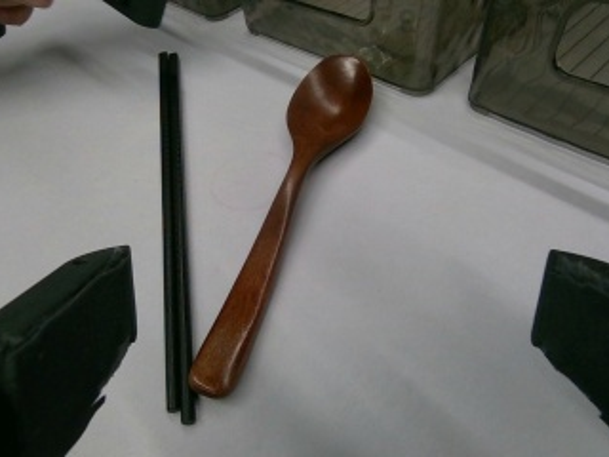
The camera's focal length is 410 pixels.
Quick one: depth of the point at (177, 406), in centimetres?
about 13.3 cm
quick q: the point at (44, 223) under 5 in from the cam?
nope
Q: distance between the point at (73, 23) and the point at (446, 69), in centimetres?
about 30.7 cm
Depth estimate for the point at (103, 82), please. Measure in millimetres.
about 272 mm
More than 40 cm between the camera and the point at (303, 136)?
nope
